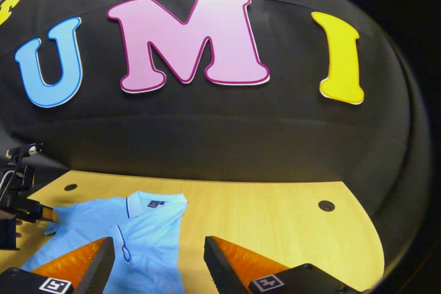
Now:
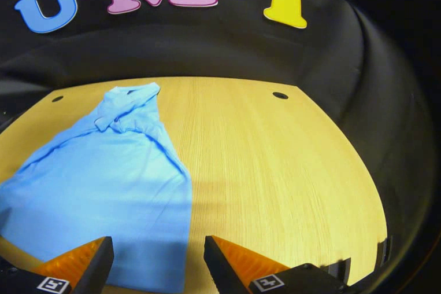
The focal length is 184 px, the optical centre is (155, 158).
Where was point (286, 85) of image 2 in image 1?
[332, 184]
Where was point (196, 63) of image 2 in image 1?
[233, 165]
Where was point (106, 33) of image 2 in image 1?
[119, 120]
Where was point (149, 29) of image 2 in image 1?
[176, 120]
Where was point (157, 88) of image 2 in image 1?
[184, 204]
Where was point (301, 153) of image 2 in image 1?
out of view
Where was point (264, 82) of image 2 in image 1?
[308, 185]
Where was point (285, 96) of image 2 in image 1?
[332, 205]
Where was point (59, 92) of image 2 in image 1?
[74, 178]
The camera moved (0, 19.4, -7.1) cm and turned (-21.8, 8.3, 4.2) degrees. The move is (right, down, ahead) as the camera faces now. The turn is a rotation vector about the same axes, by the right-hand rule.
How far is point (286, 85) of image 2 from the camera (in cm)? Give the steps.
Same point in image 1: (332, 184)
Lens distortion: too large to triangulate
Estimated depth: about 49.0 cm
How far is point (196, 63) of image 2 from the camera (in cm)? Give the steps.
Same point in image 1: (233, 165)
Lens distortion: too large to triangulate
Estimated depth: about 54.2 cm
